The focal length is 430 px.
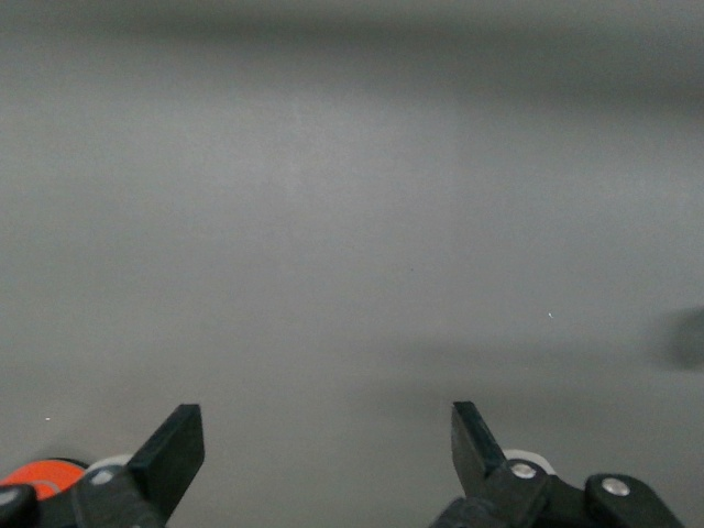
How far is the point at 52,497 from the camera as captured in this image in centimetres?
10.8

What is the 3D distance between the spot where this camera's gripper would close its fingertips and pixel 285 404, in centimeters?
45.7

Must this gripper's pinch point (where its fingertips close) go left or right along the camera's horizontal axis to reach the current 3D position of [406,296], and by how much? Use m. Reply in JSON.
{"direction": "right", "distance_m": 0.079}

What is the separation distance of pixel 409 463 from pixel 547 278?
31.3 centimetres

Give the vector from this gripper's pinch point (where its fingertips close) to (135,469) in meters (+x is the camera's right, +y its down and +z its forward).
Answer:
(-0.049, -0.008, -0.051)

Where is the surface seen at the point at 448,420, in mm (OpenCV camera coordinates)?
(127, 208, 581)

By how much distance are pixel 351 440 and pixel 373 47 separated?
529 millimetres

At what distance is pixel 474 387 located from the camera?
57.5 centimetres

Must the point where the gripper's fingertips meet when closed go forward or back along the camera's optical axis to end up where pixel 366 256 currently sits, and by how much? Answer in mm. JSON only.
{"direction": "forward", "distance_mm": 408}

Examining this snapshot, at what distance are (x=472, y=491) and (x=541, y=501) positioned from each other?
0.032 m

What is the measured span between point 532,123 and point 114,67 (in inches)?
22.20

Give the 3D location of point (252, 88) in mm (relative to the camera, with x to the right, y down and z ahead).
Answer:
(-137, -240, 566)

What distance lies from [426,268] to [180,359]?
1.198ft

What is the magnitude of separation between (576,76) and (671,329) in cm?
35.0

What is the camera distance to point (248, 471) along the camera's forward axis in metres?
0.605

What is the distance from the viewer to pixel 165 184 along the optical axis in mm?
584

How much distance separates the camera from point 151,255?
59.2 centimetres

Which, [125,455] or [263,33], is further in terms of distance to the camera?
[125,455]

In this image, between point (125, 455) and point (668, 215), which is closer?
point (668, 215)

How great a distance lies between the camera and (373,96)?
1.824ft

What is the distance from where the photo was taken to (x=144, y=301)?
0.598 metres

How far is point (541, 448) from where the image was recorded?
1.887ft

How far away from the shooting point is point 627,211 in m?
0.545

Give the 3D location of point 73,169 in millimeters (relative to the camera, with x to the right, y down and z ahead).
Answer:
(-395, -138, 591)

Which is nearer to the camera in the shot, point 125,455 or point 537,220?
point 537,220
